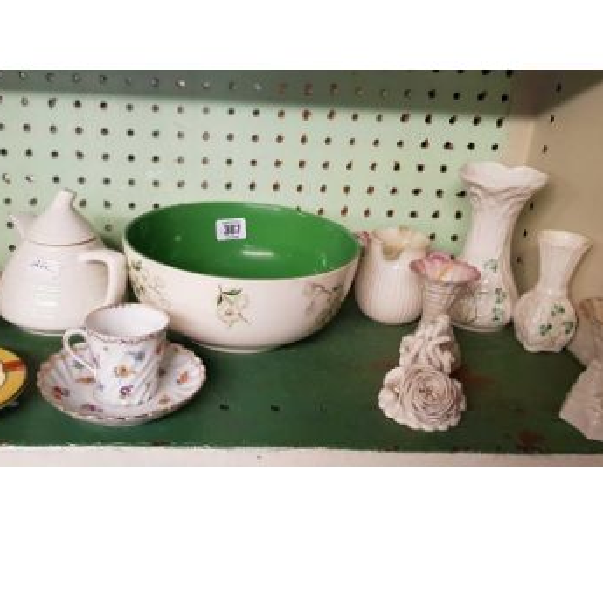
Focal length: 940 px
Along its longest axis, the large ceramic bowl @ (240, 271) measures 9.1 in.
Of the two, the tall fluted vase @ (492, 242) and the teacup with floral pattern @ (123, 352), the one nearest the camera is the teacup with floral pattern.
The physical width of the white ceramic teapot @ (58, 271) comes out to 5.5 in.
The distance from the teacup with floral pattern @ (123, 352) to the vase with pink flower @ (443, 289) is 12.6 in.
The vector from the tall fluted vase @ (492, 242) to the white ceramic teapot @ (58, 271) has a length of 17.3 in.
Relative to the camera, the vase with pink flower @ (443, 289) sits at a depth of 35.9 in.
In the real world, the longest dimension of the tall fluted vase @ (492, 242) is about 6.8 in.
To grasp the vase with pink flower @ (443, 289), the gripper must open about 2.2 in.
